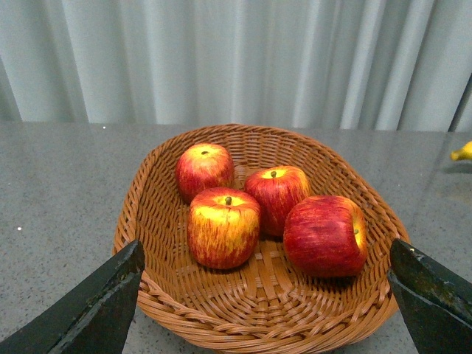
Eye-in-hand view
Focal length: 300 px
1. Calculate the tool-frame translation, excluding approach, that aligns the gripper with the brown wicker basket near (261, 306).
right: 12 mm / down: 140 mm
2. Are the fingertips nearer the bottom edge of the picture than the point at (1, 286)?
no
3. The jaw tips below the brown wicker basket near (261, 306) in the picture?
no
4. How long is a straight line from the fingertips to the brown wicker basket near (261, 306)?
roughly 162 mm
